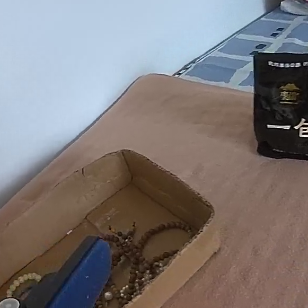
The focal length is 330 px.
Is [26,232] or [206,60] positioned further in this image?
[206,60]

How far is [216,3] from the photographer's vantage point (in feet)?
2.641

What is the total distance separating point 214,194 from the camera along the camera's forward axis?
405mm

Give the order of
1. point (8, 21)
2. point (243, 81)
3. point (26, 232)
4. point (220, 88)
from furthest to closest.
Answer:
point (243, 81)
point (220, 88)
point (8, 21)
point (26, 232)

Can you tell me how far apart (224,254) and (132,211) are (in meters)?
0.127

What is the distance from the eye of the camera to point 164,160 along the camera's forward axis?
47.8 centimetres

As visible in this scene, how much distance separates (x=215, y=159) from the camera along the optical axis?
457 millimetres

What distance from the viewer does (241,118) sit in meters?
0.516

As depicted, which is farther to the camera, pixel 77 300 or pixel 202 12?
pixel 202 12

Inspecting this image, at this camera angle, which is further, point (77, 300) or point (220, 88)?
point (220, 88)

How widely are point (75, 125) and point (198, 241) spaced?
36.7 centimetres

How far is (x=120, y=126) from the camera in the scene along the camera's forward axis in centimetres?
57.0

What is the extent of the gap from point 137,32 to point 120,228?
1.352 feet

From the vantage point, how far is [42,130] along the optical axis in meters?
0.528

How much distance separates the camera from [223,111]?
0.540 meters

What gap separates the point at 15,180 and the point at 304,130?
449mm

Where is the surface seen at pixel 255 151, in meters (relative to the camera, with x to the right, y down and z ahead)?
(0.145, -0.003, 0.450)

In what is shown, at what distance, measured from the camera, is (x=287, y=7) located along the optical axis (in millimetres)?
971

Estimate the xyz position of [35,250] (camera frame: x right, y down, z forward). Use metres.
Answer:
(-0.153, 0.116, 0.375)

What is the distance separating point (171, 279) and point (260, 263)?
0.099 metres

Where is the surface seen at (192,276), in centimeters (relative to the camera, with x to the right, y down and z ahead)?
(3.6, 12.8, 32.3)

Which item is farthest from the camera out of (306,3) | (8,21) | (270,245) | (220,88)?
(306,3)

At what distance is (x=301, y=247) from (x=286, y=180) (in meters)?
0.106
